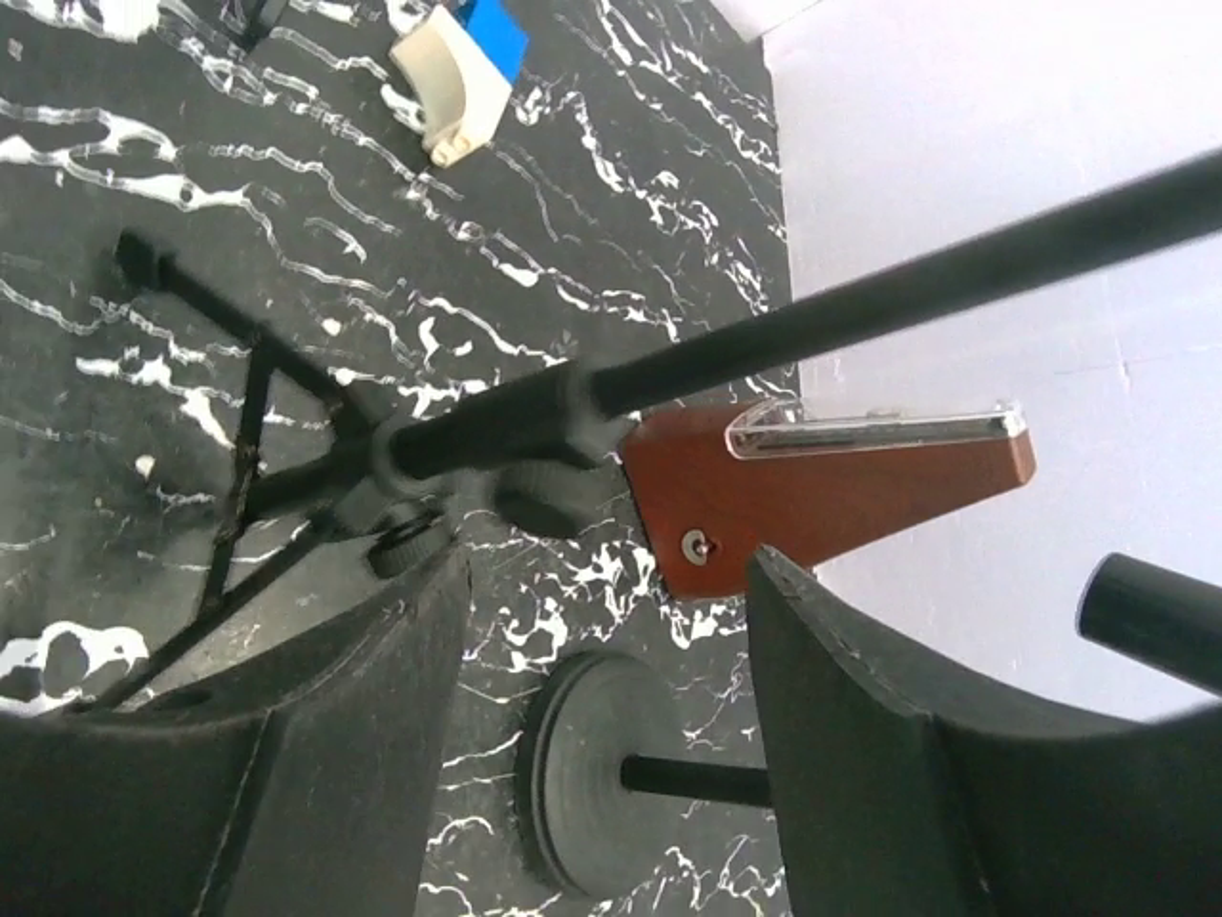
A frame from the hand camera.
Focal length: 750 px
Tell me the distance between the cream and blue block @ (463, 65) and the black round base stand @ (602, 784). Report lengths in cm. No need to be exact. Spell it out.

Thirty-four centimetres.

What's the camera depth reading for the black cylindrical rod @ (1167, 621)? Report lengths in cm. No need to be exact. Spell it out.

Twenty-six centimetres.

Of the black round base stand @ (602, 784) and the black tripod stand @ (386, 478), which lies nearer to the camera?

The black tripod stand.

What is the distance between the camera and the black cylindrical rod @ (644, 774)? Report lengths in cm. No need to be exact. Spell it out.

Thirty-five centimetres.

